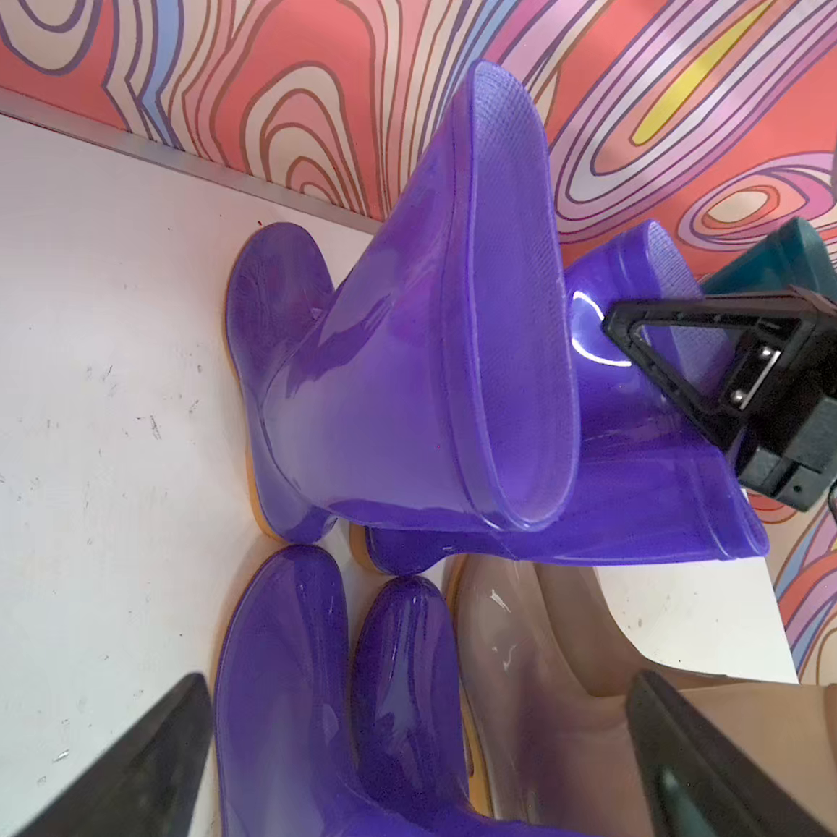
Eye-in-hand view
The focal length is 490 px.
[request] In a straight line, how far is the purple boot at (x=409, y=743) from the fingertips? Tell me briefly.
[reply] I estimate 10.3 inches.
